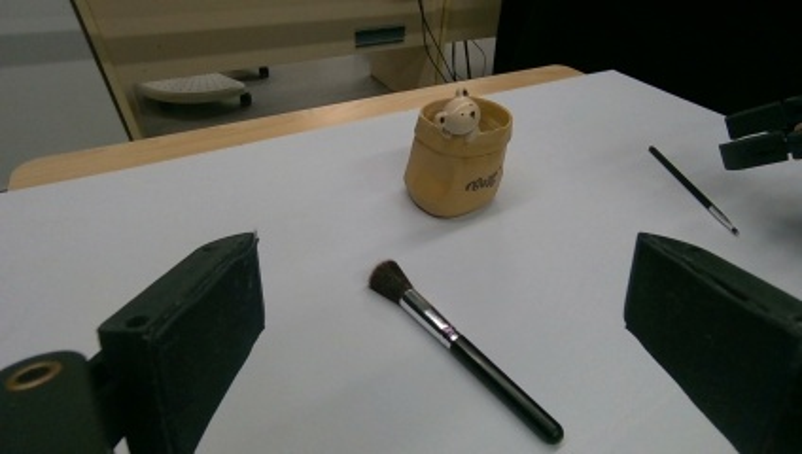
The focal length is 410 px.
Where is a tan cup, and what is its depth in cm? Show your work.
Pixel: (454, 165)
Edges: (413, 147), (501, 167)
Apparent size = sqrt((501 - 413)^2 + (167 - 147)^2) = 90 px
Physical size ≈ 7.4 cm
Distance from the camera = focal length * physical size / apparent size = 410 * 7.4 / 90 = 33.7 cm
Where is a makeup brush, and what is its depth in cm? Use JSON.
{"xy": [390, 284], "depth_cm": 27.3}
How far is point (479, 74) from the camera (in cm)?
203.7
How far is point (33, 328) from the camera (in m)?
0.25
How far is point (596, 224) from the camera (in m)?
0.35
